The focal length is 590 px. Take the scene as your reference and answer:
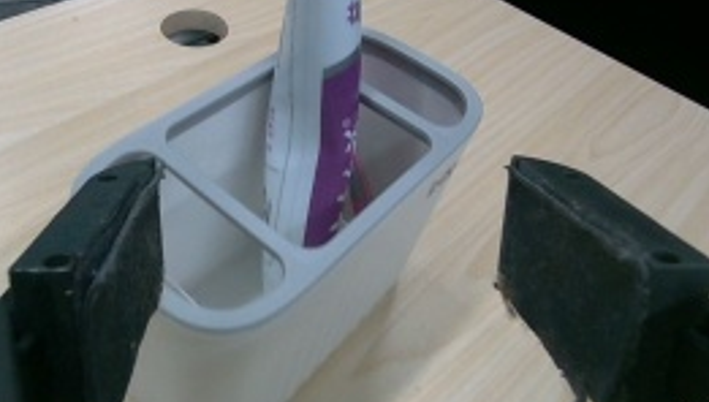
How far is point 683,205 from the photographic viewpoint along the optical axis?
39.0 centimetres

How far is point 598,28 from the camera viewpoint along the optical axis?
35.59 inches

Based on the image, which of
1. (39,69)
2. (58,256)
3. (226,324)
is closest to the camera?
(58,256)

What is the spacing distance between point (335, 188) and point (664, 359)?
6.22 inches

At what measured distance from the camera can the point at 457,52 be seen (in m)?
0.457

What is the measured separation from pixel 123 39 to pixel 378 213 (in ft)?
0.964

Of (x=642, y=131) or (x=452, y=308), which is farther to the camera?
(x=642, y=131)

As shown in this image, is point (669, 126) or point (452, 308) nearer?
point (452, 308)

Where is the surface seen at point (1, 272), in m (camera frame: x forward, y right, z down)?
(0.262, -0.165, 0.034)

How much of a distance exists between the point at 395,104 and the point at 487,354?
0.137 meters

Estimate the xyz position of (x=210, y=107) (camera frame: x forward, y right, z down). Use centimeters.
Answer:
(20.2, -5.1, -3.3)

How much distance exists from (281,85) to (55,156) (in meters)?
0.175

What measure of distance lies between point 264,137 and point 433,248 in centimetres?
13.0

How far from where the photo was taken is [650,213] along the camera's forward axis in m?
0.379

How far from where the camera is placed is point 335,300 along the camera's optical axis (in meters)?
0.205

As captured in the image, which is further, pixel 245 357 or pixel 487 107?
pixel 487 107

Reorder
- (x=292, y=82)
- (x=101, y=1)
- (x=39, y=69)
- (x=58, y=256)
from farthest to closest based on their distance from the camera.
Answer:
(x=101, y=1), (x=39, y=69), (x=292, y=82), (x=58, y=256)

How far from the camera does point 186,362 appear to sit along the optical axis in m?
0.169

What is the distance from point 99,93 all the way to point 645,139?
36.8 cm

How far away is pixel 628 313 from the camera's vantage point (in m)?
0.075

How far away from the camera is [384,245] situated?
8.36 inches

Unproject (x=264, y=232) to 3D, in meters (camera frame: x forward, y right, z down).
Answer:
(0.170, -0.026, 0.009)

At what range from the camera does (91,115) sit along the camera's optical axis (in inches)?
13.33
